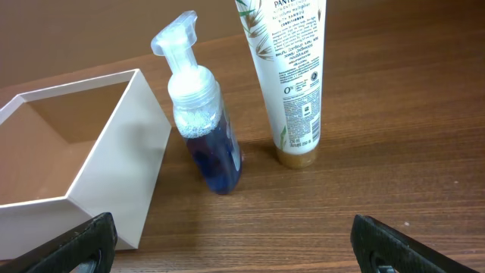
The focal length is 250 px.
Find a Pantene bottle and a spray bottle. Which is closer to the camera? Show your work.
Pantene bottle: pixel (283, 23), depth ≈ 15.8 cm
Spray bottle: pixel (201, 117), depth ≈ 20.7 cm
Depths: 15.8 < 20.7
Answer: Pantene bottle
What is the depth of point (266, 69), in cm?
18.8
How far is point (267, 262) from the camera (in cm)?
21.5
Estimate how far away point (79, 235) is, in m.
0.07
